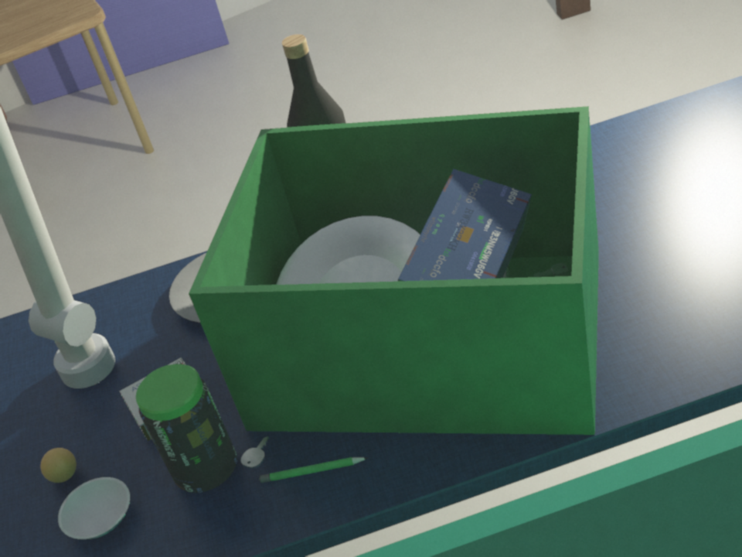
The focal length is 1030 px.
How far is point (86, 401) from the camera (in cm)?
129.8
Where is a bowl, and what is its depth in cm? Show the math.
Position in the image: (94, 508)
Edge pixels: (64, 532), (124, 484)
Size in pixels = √((124 - 64)² + (532 - 484)²) = 77 px
True size ≈ 8.0 cm
Distance = focal length · true size / size in pixels = 1030 · 8.0 / 77 = 107.0 cm
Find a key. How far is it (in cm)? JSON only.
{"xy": [254, 456], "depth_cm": 117.1}
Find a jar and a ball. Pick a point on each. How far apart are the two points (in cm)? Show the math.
Jar: at (186, 428), depth ≈ 107.8 cm
Ball: at (58, 465), depth ≈ 117.8 cm
Difference across the image ≈ 17.4 cm
Depth difference = 117.8 - 107.8 = 10.0 cm
Straight-line distance = √(difference across the image² + depth difference²) = √(17.4² + 10.0²) = 20.1 cm
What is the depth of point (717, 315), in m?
1.197
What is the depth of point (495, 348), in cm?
104.1
